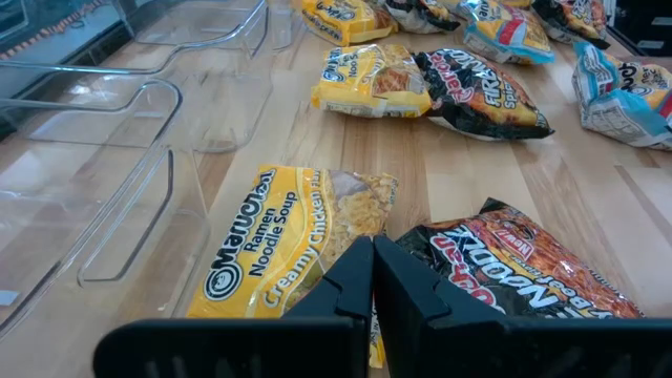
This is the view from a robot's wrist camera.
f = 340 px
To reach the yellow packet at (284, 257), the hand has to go left.
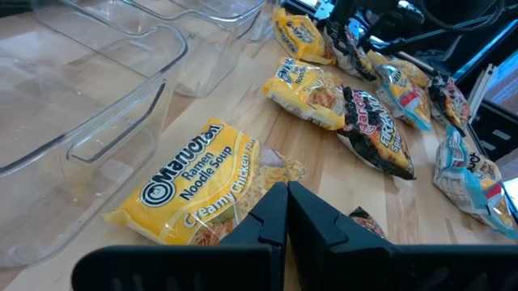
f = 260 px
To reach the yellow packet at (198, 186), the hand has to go left.
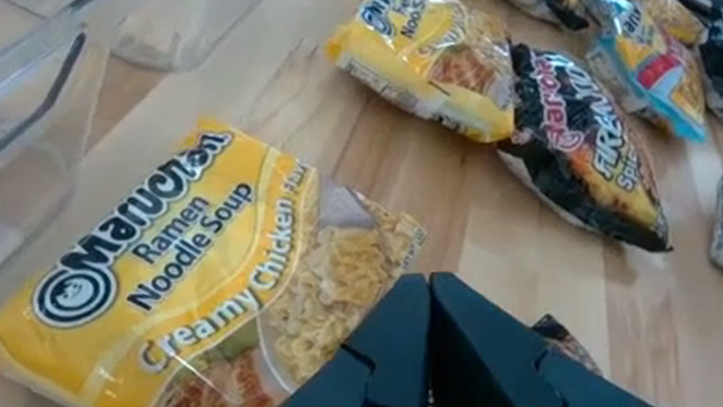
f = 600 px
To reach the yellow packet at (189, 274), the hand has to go left.
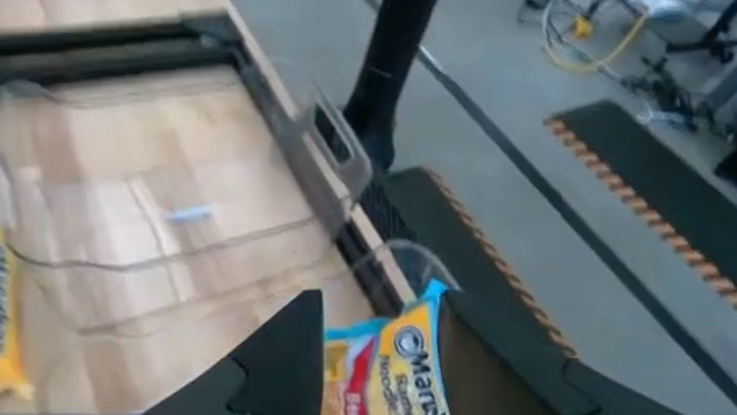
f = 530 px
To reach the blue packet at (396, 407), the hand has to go right.
